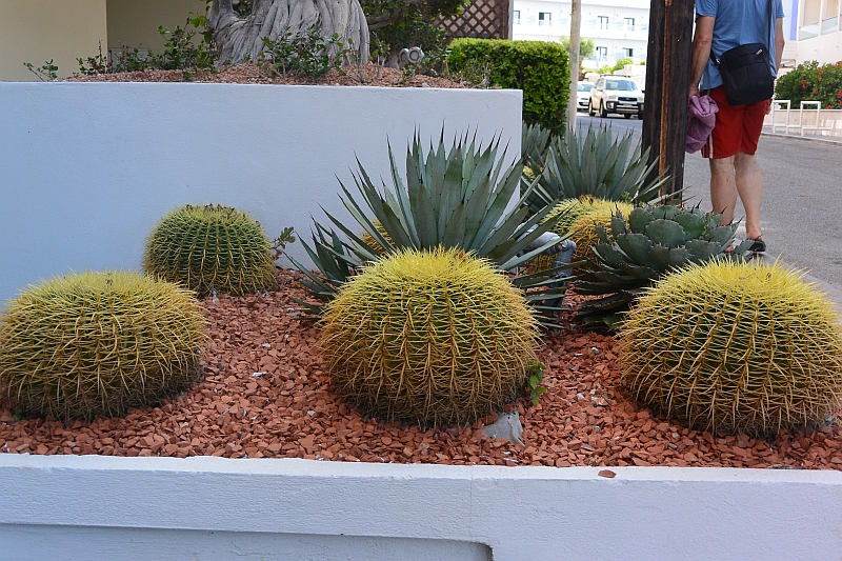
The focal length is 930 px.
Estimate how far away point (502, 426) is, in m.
2.087
